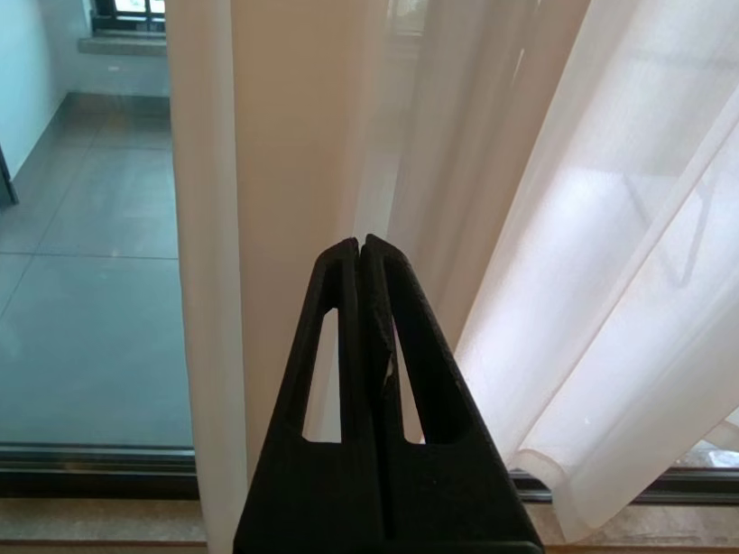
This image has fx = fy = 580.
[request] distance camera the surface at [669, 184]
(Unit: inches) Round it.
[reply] 23 in
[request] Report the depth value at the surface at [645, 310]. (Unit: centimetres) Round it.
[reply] 75 cm
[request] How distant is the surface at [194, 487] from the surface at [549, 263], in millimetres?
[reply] 753 mm
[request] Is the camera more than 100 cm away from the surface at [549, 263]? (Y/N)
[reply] N
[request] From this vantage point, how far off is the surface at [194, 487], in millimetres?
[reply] 1031 mm
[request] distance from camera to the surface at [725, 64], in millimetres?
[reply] 502 mm
